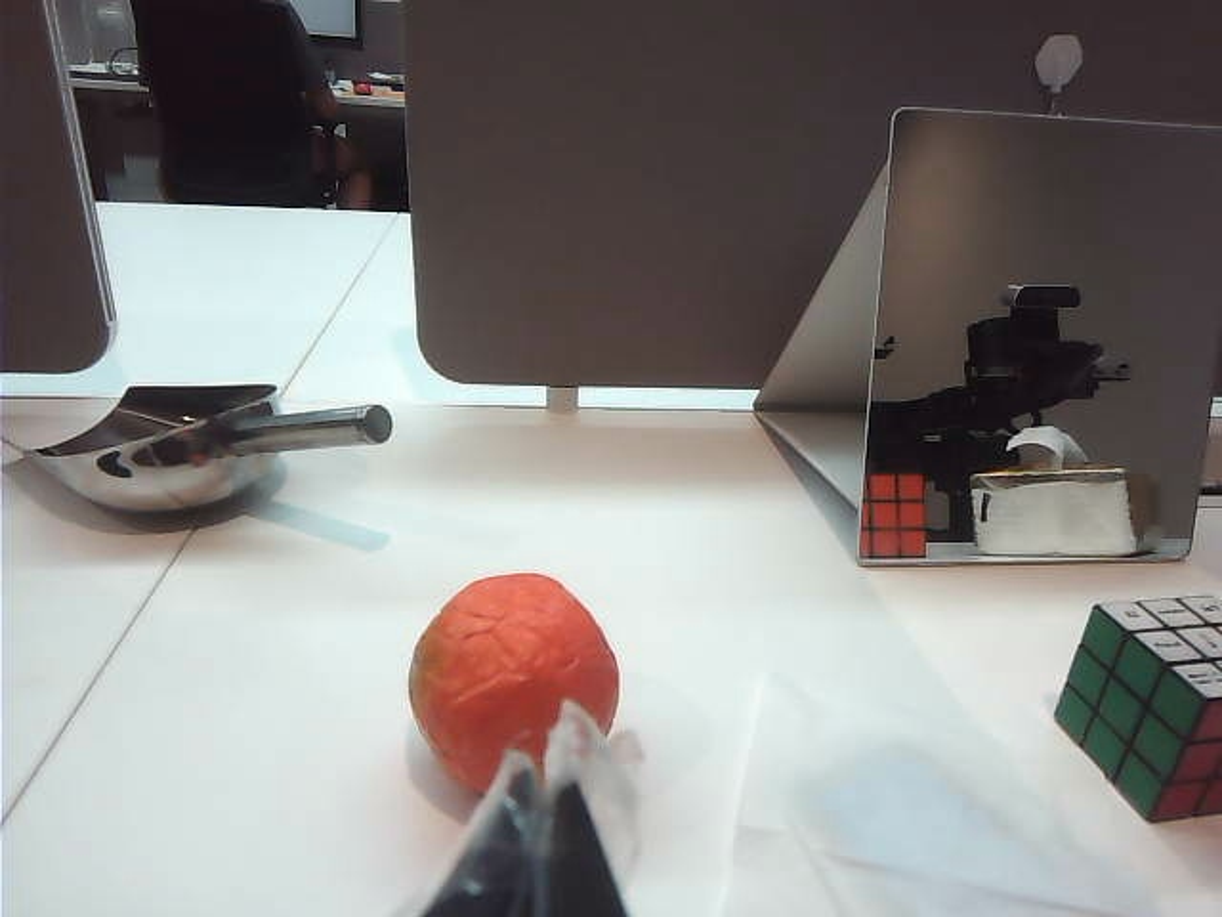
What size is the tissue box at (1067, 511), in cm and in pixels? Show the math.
Real size ≈ 10.3 cm
Opposite edges: (974, 511), (1150, 511)
Size in pixels = 1150 - 974 = 176 px
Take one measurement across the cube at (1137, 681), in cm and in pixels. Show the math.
Real size ≈ 7.7 cm
Opposite edges: (1137, 600), (1137, 810)
Size in pixels = 810 - 600 = 210 px
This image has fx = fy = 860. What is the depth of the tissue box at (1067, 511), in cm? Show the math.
Distance from the camera = focal length · real size / size in pixels = 860 · 10.3 / 176 = 50.3 cm
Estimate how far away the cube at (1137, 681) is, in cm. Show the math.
Distance from the camera = focal length · real size / size in pixels = 860 · 7.7 / 210 = 31.5 cm
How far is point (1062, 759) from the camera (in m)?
0.344
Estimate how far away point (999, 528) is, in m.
0.473
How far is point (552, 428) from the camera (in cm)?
61.0
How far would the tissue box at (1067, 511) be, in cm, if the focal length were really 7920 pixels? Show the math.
Distance from the camera = focal length · real size / size in pixels = 7920 · 10.3 / 176 = 463.5 cm
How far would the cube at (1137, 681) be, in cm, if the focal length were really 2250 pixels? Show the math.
Distance from the camera = focal length · real size / size in pixels = 2250 · 7.7 / 210 = 82.5 cm
